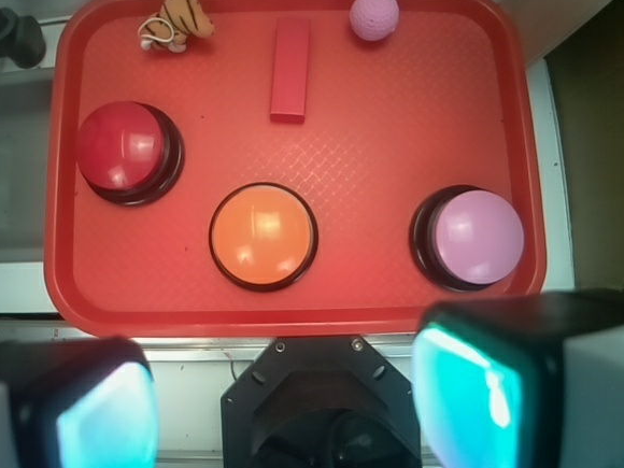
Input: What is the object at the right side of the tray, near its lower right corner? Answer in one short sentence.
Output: It is a round, light purple push button with a dark base.
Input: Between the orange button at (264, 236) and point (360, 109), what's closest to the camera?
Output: The orange button at (264, 236)
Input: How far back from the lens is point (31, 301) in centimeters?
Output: 26.9 cm
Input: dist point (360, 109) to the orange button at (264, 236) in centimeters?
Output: 14.2 cm
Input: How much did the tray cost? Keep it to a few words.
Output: Can't tell from the photo.
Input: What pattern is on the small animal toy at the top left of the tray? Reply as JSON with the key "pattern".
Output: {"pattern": "stripes"}
